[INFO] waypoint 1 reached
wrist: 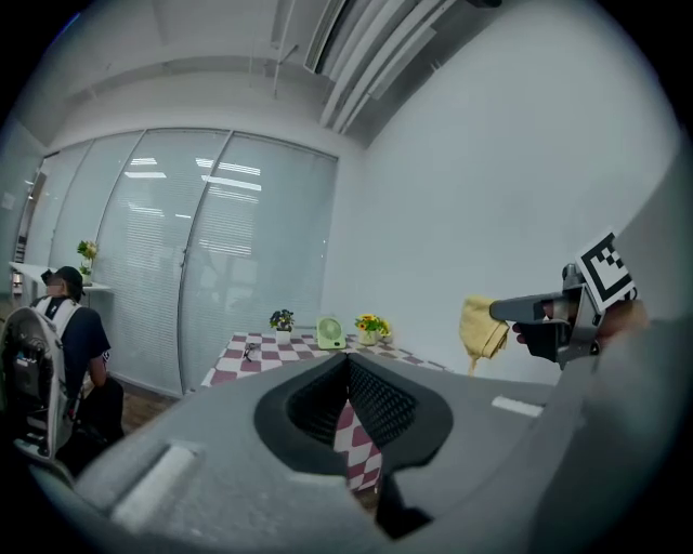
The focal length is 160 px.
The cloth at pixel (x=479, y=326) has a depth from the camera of 19.5cm.
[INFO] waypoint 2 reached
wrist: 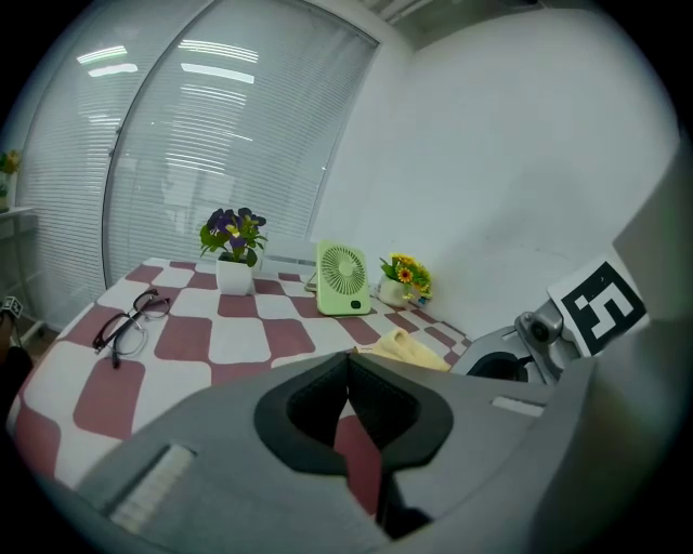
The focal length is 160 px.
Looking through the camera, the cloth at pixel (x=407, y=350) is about 14.6cm away.
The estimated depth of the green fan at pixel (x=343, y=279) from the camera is 34.9cm.
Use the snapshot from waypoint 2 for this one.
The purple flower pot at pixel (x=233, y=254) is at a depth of 25.2cm.
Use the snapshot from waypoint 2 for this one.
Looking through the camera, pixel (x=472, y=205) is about 43.5cm away.
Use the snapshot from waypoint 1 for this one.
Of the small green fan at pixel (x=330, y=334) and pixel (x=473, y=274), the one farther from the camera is the small green fan at pixel (x=330, y=334).
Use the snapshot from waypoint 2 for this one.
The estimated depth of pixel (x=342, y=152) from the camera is 74.1cm.
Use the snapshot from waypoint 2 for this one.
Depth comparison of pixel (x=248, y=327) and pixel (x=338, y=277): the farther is pixel (x=338, y=277).
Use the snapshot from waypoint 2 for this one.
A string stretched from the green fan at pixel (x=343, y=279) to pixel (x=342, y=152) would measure 77.0cm.
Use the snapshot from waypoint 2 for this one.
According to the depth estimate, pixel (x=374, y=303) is 46.5cm from the camera.
